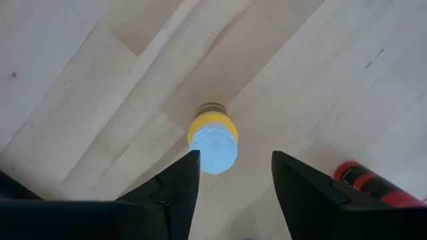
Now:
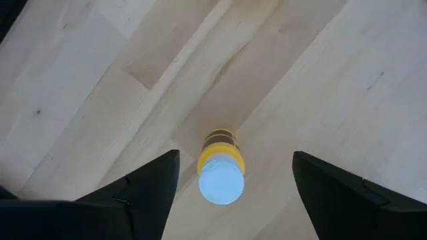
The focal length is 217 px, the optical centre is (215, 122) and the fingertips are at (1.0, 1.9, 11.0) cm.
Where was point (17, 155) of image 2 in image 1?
out of view
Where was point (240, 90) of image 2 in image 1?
[234, 61]
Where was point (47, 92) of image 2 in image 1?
[23, 53]
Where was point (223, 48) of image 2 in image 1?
[217, 15]
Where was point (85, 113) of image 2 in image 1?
[67, 79]
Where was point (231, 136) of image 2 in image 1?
[223, 107]
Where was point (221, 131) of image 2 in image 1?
[212, 103]
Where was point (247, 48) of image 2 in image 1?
[242, 17]
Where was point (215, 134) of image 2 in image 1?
[206, 105]
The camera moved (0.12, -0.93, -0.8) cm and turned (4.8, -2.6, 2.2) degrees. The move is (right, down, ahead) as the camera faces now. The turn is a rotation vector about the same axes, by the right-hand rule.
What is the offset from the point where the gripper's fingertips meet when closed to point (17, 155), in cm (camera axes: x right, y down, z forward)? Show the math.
In image 1: out of view, so can't triangulate
Estimated depth ≈ 23.2 cm
Right of the camera ≈ -21.5 cm
Down from the camera ≈ 3.6 cm
Offset = (right, down, depth) − fingertips = (-21.5, 3.6, 23.2) − (1.0, 1.9, 11.0) = (-22.5, 1.7, 12.2) cm
Would closing now pinch that exact spot? no
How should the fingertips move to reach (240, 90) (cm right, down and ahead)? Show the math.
In image 1: (234, 61)
Lens distortion: small
Corrected for the turn = (234, 61) rotated by (-4.8, 2.6, -2.2) degrees = (242, 79)
Shift in y = 79 − 90 = -11 px
Pixels from centre = 79 − 122 = -43 px
Depth = (focal length × move down − pixels from centre × move ahead) ÷ shift = (217 × (-0.93) − (-43) × (-0.8)) ÷ (-11) = (-201.81 − 34.4) ÷ (-11) = -236.21 ÷ (-11) = 21.5 cm
Right of the camera = (x − centre x) × depth ÷ focal length = (240 − 215) × 21.5 ÷ 217 = 2.5 cm
Down from the camera = (y − centre y) × depth ÷ focal length = (90 − 122) × 21.5 ÷ 217 = -3.2 cm
Offset = (right, down, depth) − fingertips = (2.5, -3.2, 21.5) − (1.0, 1.9, 11.0) = (1.5, -5.1, 10.5) cm
Would closing now pinch that exact spot? no
